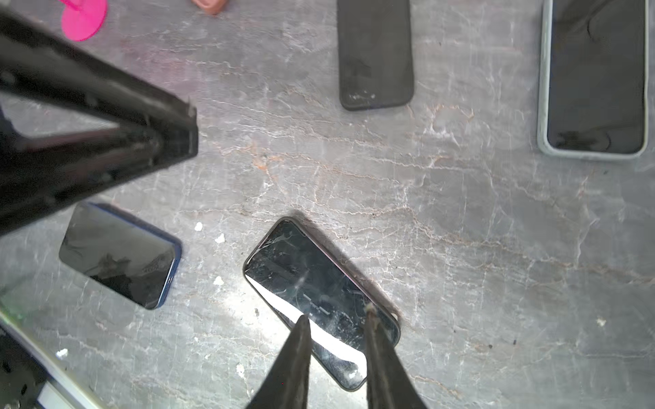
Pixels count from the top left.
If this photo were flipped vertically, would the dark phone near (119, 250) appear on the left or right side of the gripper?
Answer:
left
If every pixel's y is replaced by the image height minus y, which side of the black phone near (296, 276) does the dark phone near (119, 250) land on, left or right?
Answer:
left
